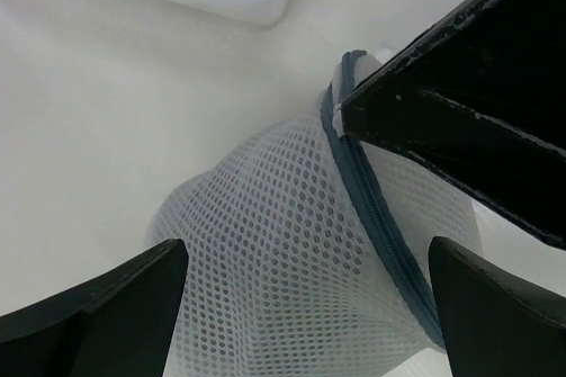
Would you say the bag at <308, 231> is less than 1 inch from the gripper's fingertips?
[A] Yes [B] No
[A]
